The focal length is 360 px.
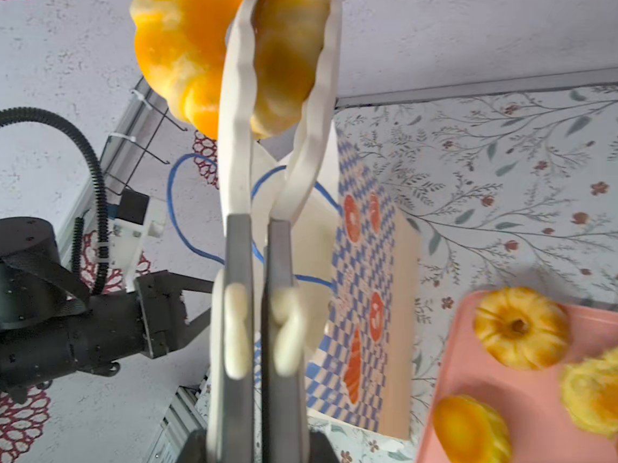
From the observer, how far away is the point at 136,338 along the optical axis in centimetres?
28.8

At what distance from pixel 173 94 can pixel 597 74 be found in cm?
61.7

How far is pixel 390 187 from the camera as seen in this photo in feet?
2.223

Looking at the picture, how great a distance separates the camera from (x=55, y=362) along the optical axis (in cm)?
25.5

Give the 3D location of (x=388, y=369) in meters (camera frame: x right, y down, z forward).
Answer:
(0.092, 0.156, 0.444)

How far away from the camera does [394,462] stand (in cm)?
47.5

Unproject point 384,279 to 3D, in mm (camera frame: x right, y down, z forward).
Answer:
(89, 56, 456)

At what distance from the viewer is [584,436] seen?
390 millimetres

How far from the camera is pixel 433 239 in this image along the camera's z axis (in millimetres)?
584

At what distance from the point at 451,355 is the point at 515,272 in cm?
12.8

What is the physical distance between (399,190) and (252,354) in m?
0.612

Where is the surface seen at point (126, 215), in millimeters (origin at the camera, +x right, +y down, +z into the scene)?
(-172, -14, 319)

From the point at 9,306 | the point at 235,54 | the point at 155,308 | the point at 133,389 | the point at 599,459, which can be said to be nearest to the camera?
the point at 235,54

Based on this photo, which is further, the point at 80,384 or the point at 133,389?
the point at 133,389

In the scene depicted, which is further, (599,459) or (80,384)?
(80,384)

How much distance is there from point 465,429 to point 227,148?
16.32 inches

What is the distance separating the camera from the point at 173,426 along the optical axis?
0.742m

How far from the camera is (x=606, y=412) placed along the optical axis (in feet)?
1.188

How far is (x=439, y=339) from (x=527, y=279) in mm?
126

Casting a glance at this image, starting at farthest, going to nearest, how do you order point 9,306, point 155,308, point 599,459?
1. point 599,459
2. point 155,308
3. point 9,306

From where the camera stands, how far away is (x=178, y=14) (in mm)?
137

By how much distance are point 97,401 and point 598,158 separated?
89.1 centimetres

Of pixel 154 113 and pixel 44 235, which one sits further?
pixel 154 113
